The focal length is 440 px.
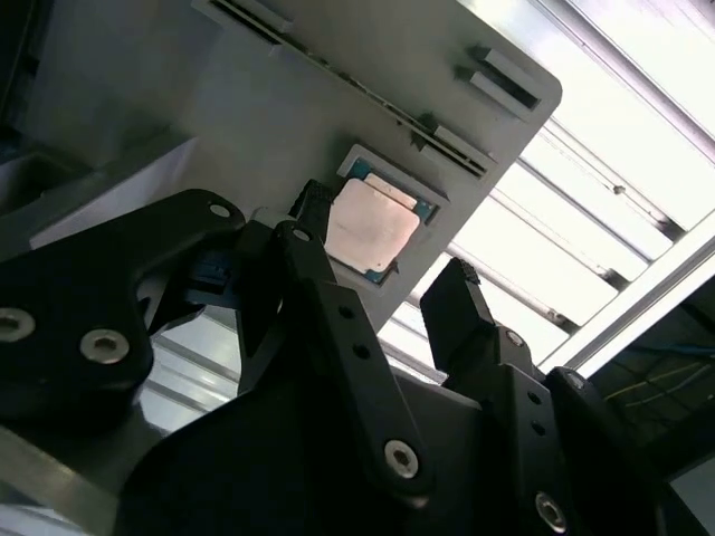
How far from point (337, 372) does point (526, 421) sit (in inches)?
1.56

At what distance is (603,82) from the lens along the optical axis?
0.213 m

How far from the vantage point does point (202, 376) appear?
301 millimetres

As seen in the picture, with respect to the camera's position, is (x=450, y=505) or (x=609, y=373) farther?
(x=609, y=373)

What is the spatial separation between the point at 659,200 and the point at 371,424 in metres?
0.248

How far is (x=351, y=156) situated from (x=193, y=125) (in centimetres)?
8.0

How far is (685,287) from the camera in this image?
262mm

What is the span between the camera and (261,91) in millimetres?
209

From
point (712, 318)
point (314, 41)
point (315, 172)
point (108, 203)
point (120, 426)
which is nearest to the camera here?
point (120, 426)

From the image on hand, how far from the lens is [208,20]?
0.641 feet

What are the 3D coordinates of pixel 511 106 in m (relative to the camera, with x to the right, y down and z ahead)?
(0.067, -0.068, 0.189)

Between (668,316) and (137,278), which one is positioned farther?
(668,316)

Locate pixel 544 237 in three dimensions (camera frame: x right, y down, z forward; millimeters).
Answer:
(107, -16, 251)

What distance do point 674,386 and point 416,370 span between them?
1.400 metres

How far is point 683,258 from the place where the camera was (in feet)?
0.836

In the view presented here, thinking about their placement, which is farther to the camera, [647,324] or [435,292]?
[647,324]

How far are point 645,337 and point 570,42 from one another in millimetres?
1277

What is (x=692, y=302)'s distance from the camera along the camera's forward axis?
116.8 centimetres

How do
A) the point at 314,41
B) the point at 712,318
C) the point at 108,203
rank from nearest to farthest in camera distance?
the point at 108,203 → the point at 314,41 → the point at 712,318

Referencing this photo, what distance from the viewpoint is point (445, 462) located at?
75mm

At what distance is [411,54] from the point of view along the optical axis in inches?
7.92

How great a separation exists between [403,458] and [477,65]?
7.45 inches

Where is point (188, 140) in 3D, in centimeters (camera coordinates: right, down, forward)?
(-8.2, -6.1, 21.6)
